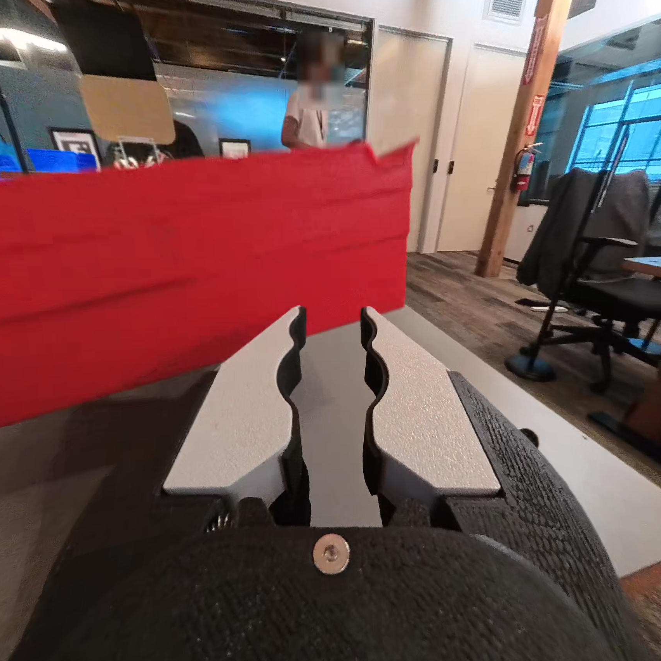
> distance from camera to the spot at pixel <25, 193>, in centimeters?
Around 12 cm
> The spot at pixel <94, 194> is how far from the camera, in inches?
Around 5 in
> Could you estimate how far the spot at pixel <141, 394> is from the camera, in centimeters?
Around 27 cm
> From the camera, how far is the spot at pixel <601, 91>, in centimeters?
Around 401 cm
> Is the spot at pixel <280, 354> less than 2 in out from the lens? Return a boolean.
False
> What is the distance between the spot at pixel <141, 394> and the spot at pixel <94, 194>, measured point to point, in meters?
Around 0.19 m
